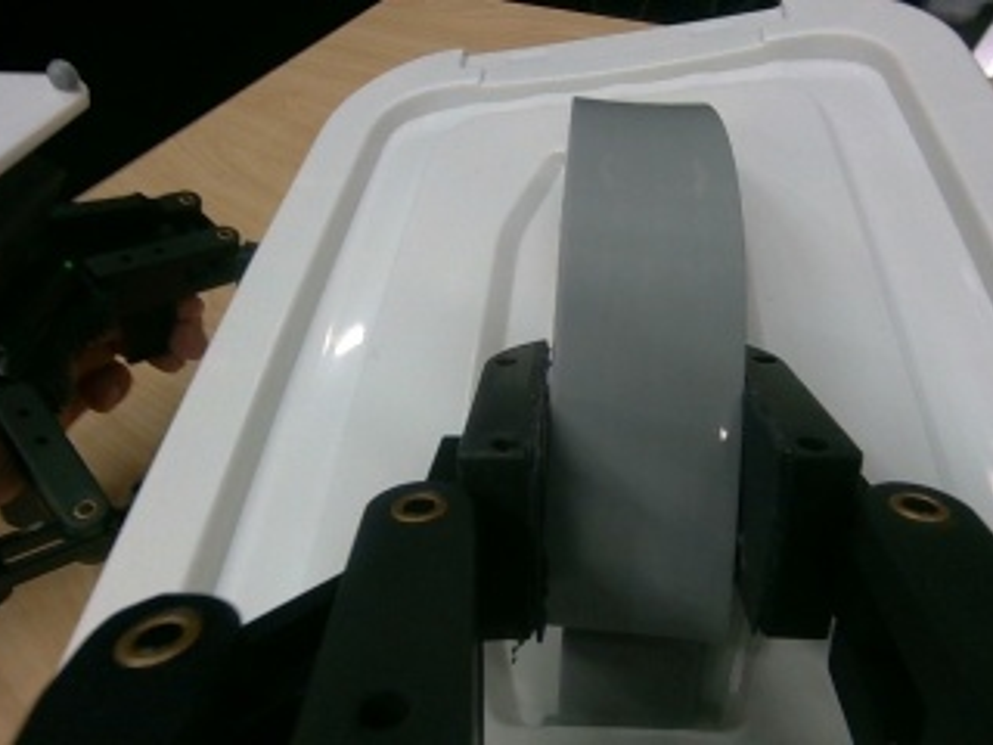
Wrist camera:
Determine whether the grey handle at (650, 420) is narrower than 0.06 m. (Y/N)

Y

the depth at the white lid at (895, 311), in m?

0.136 m

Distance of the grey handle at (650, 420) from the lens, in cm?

8.9 cm

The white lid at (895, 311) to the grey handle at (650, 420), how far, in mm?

75 mm

